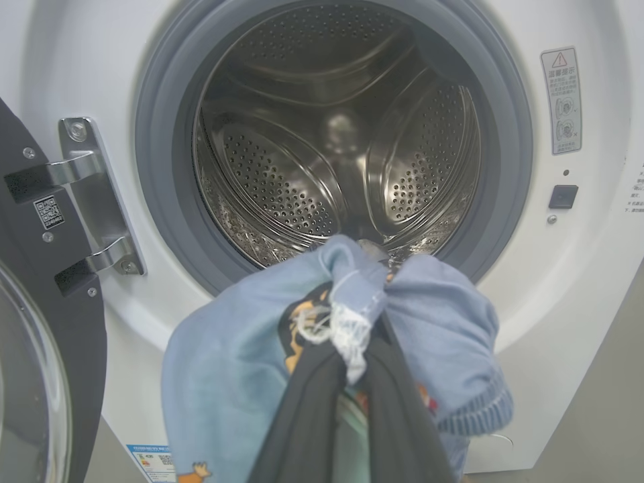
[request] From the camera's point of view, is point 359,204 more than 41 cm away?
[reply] Yep.
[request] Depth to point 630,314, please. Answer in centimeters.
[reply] It's roughly 74.1 cm from the lens.
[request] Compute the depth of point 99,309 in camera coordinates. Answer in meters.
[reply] About 0.283 m.
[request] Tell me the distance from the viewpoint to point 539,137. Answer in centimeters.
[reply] I'd estimate 24.8 cm.
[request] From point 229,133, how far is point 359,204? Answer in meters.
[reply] My estimate is 0.259 m.
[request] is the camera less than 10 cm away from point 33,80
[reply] Nope.
